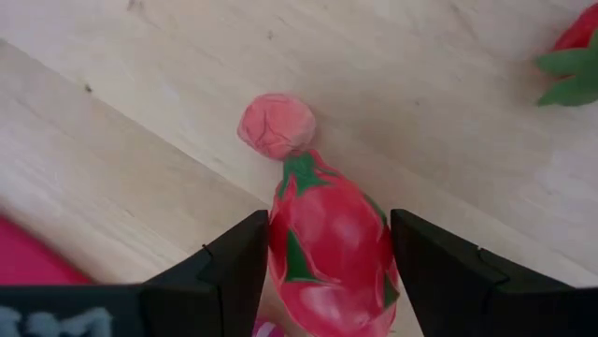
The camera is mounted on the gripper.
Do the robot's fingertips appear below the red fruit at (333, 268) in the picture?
Nope.
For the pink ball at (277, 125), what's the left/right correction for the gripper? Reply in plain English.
Something like 1.9 centimeters to the left.
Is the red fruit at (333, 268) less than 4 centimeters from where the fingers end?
yep
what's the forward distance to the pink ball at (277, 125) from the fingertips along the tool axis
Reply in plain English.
1.6 centimeters from the fingertips.
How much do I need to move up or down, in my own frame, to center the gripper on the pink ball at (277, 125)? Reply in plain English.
Nudge it 3.2 centimeters up.
